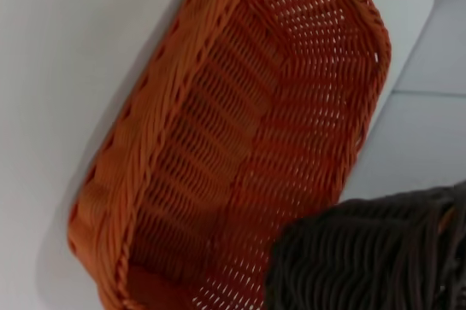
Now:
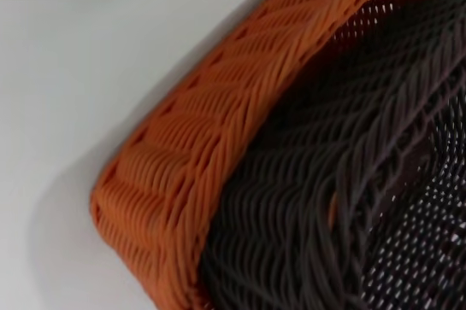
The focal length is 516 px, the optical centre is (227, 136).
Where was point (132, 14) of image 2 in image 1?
[50, 80]
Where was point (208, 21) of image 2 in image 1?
[128, 55]
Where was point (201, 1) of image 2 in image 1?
[113, 42]
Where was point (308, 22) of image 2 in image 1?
[186, 46]
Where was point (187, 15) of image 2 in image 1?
[104, 59]
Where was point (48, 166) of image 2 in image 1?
[20, 221]
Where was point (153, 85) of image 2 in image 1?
[94, 127]
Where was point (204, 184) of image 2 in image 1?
[117, 215]
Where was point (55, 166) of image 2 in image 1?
[27, 220]
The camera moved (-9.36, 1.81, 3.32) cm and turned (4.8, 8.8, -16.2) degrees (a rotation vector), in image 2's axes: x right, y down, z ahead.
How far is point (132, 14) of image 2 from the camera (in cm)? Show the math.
Match in image 1: (50, 80)
Lens distortion: small
Corrected for the turn = (50, 80) rotated by (-4.8, -8.8, 16.2) degrees = (-22, 60)
Disparity in x = -22 - 132 = -154 px
Pixels from centre = -22 - 227 = -249 px
Depth = (focal length · move right - pixels from centre · move ahead) / disparity = (516 · (-9.36) - (-249) · 3.32) / (-154) = (-4829.76 - (-826.68)) / (-154) = -4003.08 / (-154) = 26.0 cm
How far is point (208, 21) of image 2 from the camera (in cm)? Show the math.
Match in image 1: (128, 55)
Lens distortion: small
Corrected for the turn = (128, 55) rotated by (-4.8, -8.8, 16.2) degrees = (67, 60)
Disparity in x = 67 - 208 = -141 px
Pixels from centre = 67 - 227 = -160 px
Depth = (focal length · move right - pixels from centre · move ahead) / disparity = (516 · (-9.36) - (-160) · 3.32) / (-141) = (-4829.76 - (-531.2)) / (-141) = -4298.56 / (-141) = 30.5 cm
